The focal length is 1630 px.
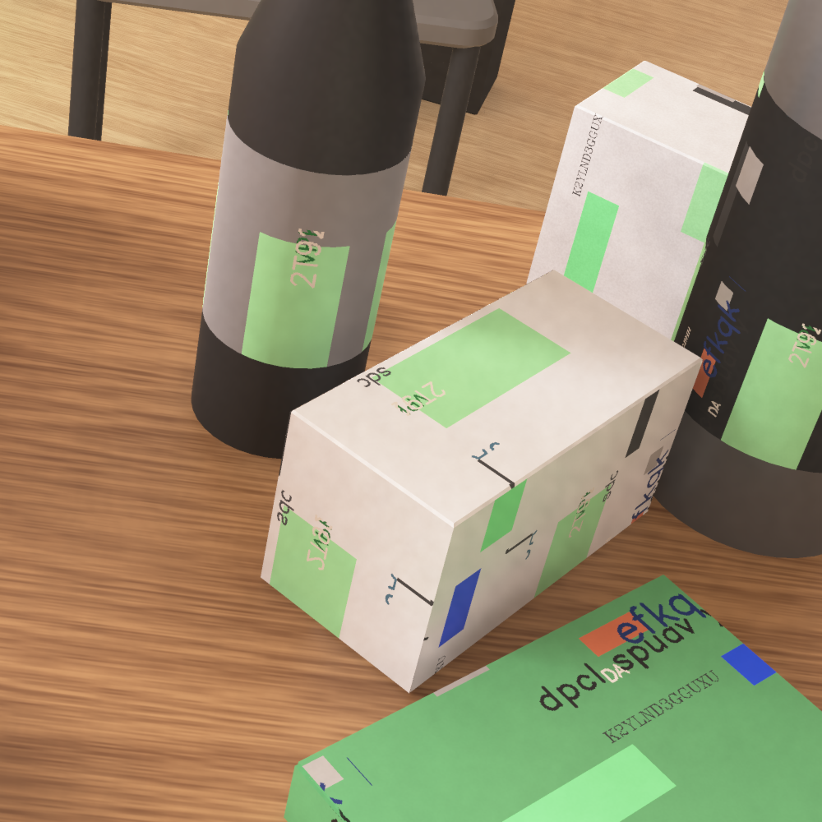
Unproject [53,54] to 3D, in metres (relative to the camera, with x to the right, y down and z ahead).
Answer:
(-0.527, -0.524, 2.399)

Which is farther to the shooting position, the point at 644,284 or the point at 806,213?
the point at 644,284

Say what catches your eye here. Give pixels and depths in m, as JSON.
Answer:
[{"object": "box", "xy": [473, 472], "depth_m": 0.472}]

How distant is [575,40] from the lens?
2.783 meters

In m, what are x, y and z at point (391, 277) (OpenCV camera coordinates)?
(-0.008, -0.055, 0.675)

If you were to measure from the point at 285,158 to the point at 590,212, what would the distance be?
7.55 inches

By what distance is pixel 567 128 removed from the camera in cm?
251.8

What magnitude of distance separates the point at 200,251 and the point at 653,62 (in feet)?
7.318

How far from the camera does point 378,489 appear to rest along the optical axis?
1.533ft

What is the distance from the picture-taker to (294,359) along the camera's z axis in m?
0.544

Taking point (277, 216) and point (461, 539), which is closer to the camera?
point (461, 539)

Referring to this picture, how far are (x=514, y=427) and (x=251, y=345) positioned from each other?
0.334 feet

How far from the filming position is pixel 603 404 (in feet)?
1.675

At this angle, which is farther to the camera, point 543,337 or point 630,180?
point 630,180

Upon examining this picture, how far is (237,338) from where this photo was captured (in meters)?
0.544

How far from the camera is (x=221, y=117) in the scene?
2.344 m

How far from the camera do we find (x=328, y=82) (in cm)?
48.4

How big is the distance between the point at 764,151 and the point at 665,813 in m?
0.207
